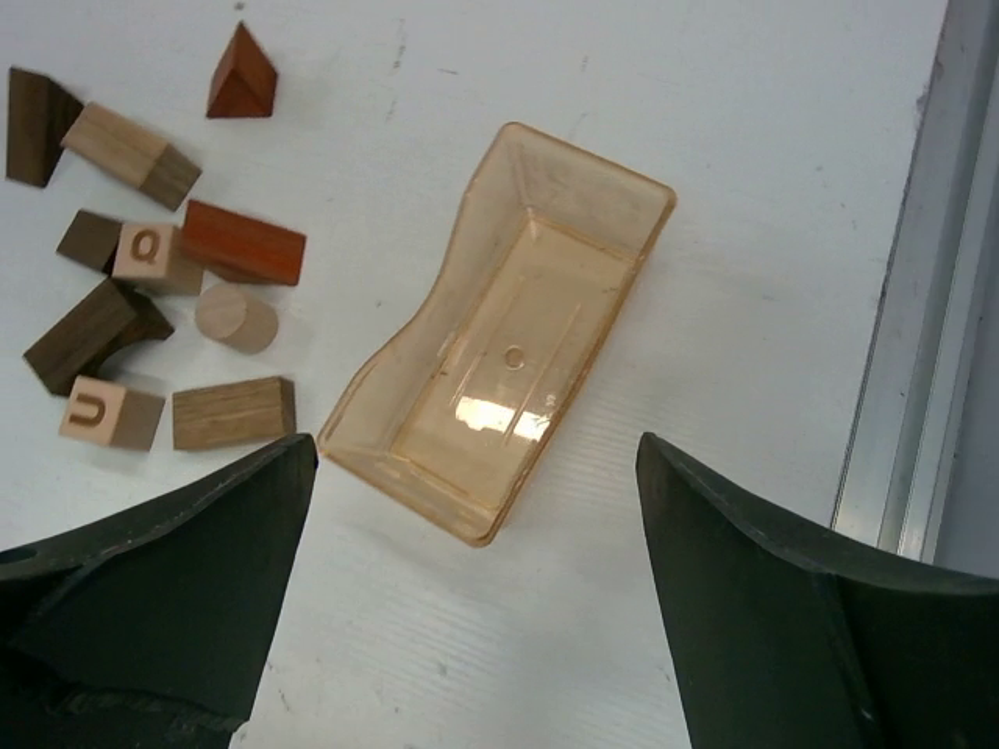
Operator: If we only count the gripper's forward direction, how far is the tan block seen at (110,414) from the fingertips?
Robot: Approximately 9.2 cm.
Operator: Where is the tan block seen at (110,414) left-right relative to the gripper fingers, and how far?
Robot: Left 18.4 cm.
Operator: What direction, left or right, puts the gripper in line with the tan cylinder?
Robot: Left.
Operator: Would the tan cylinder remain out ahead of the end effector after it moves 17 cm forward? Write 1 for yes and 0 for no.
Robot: 0
